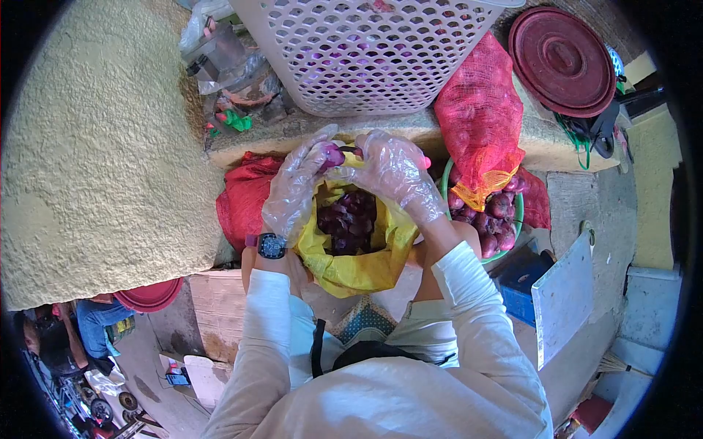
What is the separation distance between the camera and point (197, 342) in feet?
2.850

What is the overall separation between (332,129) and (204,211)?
446 mm

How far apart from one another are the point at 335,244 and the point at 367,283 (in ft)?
0.727

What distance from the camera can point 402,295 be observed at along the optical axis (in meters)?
0.823

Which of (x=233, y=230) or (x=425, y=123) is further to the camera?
(x=233, y=230)

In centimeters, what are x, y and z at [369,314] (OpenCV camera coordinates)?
(6.3, 23.1, 52.1)

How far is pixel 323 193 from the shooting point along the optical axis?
691mm

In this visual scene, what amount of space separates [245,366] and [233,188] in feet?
1.617

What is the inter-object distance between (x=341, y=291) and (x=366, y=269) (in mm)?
133

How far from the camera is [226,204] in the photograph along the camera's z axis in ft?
2.071

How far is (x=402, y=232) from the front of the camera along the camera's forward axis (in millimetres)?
488

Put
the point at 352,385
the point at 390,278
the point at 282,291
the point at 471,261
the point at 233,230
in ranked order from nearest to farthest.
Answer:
the point at 352,385 < the point at 471,261 < the point at 282,291 < the point at 390,278 < the point at 233,230

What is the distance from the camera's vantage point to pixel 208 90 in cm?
34.8

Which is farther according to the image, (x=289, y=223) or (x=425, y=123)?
(x=425, y=123)

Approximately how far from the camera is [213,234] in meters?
0.596

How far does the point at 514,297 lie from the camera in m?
0.711

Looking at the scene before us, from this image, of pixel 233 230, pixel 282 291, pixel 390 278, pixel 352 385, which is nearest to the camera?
pixel 352 385

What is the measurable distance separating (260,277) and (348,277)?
0.242 meters

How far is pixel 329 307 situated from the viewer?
2.803ft

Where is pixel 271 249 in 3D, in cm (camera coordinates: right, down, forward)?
(-10.8, 4.4, 32.8)

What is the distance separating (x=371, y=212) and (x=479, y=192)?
33.4 cm

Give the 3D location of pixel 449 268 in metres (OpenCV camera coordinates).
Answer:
(0.159, 0.071, 0.306)

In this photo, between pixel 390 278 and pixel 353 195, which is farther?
pixel 353 195
